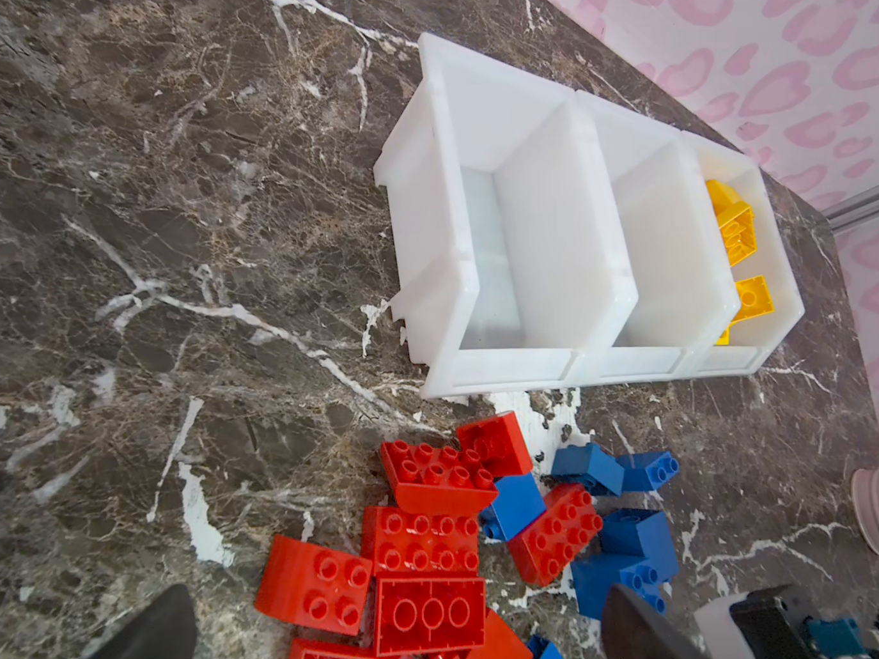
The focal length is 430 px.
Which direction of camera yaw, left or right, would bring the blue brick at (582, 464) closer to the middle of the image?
right
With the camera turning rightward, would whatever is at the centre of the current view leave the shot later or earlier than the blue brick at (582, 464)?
earlier
